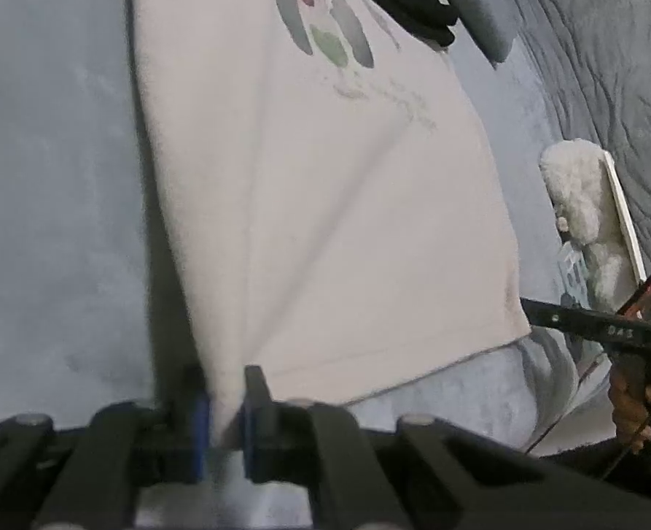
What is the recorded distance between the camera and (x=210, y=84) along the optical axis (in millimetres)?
192

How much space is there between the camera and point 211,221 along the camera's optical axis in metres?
0.168

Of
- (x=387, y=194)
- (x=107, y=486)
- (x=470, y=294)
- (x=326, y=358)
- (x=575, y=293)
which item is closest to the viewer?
(x=107, y=486)

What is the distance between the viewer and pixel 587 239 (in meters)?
0.707

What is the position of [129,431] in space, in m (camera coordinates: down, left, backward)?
(0.031, 0.035, -0.091)

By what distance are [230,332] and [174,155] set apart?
0.191ft

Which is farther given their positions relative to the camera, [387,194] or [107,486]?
[387,194]

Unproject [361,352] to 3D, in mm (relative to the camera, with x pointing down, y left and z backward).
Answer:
(36, -15, -222)

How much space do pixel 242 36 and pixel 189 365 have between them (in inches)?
5.79

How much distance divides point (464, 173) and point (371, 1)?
0.145 meters

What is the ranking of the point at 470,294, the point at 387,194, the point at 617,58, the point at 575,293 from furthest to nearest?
the point at 617,58 → the point at 575,293 → the point at 470,294 → the point at 387,194

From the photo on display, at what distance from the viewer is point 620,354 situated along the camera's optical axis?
0.422 meters

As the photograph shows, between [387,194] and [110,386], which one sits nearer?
[110,386]

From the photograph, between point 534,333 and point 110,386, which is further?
point 534,333

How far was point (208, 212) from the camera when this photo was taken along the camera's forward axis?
0.169 meters

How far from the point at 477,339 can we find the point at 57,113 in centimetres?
26.6

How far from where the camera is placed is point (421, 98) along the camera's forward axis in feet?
1.263

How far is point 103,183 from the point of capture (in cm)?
14.6

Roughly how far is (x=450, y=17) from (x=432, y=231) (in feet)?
0.918

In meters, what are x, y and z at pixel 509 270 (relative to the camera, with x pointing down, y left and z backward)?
(0.005, -0.146, -0.414)

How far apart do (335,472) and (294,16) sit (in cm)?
25.5

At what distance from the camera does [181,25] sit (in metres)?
0.191

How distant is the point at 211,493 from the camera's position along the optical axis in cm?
14.5
